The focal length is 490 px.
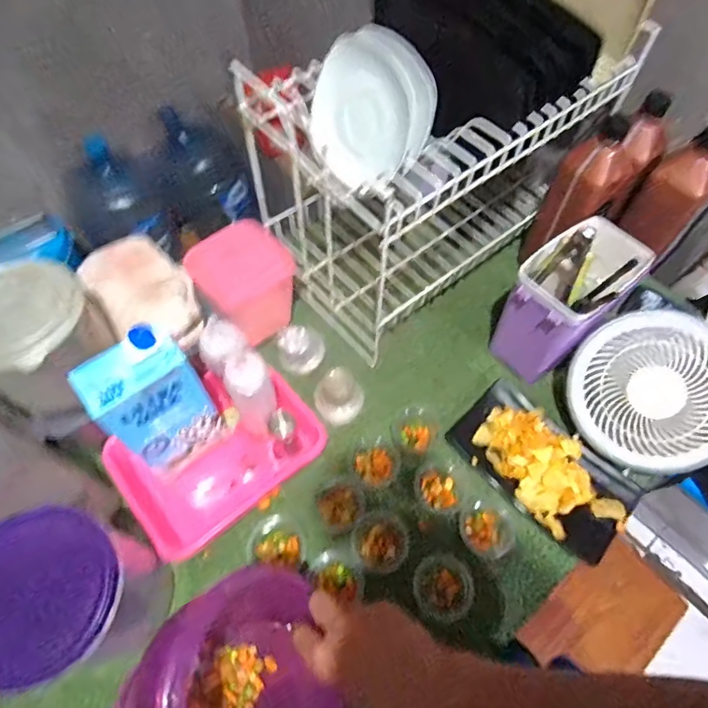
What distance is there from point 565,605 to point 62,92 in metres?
1.91

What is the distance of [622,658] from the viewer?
3.840 ft

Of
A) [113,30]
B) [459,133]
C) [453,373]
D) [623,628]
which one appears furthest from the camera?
[113,30]

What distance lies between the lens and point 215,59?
1.50 metres

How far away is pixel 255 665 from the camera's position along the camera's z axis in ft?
1.48

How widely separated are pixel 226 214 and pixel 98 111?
470mm

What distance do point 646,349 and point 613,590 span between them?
0.92m

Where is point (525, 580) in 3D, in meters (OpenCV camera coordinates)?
(0.195, 0.256, 0.562)

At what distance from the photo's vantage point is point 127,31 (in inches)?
54.10

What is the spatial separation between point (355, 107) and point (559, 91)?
8.58 inches

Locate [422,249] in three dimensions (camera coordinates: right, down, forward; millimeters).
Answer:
(104, -159, 742)

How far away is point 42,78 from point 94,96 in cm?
12.7

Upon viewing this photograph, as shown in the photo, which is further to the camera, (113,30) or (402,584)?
(113,30)

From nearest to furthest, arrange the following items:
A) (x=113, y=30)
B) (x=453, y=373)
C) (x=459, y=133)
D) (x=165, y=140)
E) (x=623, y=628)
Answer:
1. (x=459, y=133)
2. (x=453, y=373)
3. (x=623, y=628)
4. (x=113, y=30)
5. (x=165, y=140)

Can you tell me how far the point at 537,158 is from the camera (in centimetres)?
80.2

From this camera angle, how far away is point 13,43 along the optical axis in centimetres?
128.7

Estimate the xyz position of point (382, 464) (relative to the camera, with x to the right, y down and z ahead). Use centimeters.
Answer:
(3.6, 13.4, 60.4)

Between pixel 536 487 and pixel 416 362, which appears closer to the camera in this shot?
pixel 536 487

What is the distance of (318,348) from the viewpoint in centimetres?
69.3

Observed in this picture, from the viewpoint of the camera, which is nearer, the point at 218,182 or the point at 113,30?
the point at 113,30

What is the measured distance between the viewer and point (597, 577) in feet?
4.02

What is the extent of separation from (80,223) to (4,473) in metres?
1.31

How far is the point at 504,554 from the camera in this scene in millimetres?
567
